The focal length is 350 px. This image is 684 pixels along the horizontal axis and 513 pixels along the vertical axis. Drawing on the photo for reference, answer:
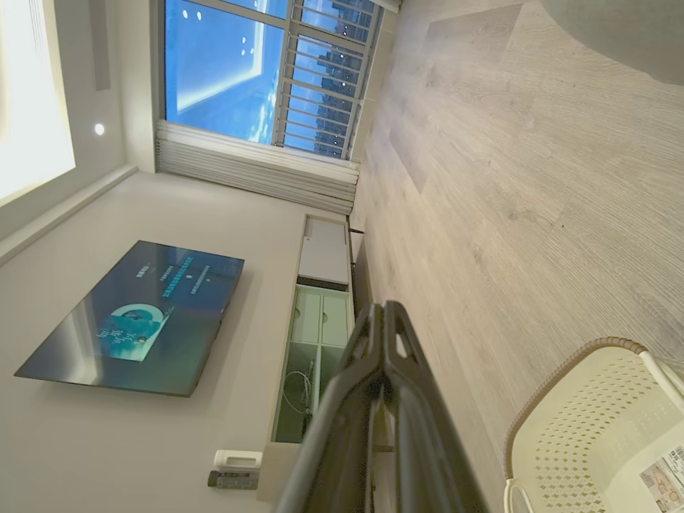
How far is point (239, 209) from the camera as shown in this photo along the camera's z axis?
146.67 inches

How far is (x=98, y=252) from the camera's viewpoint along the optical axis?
2.700m

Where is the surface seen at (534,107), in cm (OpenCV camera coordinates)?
(50.0, -38.9, 87.3)

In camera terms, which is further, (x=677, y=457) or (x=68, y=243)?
(x=68, y=243)

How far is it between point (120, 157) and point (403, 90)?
3.102m

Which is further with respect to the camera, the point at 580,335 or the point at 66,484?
the point at 66,484

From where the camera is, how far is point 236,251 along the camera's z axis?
120.48 inches

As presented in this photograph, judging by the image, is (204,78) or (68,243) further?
(204,78)

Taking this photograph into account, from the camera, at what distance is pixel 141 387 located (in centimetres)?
171.2

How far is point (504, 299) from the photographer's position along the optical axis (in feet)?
2.830

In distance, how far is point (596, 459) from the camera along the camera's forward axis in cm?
49.8

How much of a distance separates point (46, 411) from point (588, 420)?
2046mm

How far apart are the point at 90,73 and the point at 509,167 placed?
3907mm

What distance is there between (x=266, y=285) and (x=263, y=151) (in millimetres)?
1985

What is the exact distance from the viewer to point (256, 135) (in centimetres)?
429.5

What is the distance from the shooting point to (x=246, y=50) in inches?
157.12

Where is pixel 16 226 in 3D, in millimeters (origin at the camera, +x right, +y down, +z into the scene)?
(-2365, -216, 2790)

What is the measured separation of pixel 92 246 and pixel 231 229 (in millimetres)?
1018

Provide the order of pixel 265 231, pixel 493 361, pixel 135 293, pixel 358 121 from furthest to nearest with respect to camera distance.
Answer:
pixel 358 121 → pixel 265 231 → pixel 135 293 → pixel 493 361

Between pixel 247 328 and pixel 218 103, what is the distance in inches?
118.62

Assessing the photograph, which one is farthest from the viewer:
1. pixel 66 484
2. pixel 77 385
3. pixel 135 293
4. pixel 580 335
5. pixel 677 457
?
pixel 135 293

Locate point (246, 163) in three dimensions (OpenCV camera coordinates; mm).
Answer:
(-1024, -1011, 4004)

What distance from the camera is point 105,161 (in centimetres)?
371.4
